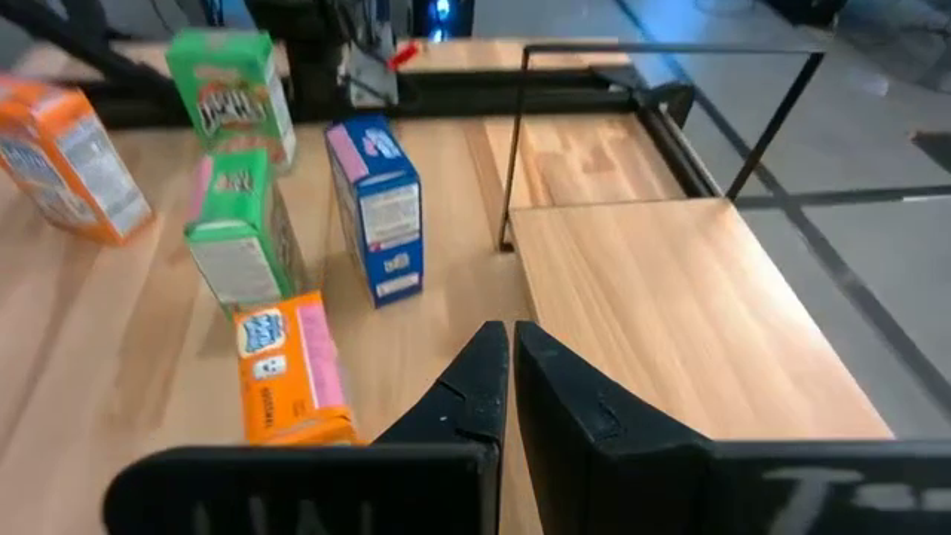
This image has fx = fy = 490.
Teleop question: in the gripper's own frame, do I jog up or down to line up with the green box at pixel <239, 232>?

down

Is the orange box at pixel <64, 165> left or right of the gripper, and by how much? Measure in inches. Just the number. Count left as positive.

12.0

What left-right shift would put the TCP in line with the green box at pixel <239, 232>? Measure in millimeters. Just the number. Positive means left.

139

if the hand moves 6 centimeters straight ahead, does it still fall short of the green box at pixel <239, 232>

Yep

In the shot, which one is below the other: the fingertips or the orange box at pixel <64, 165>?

The fingertips

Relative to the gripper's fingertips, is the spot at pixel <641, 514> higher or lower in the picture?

Lower

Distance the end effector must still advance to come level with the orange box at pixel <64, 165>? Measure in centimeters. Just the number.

25.0

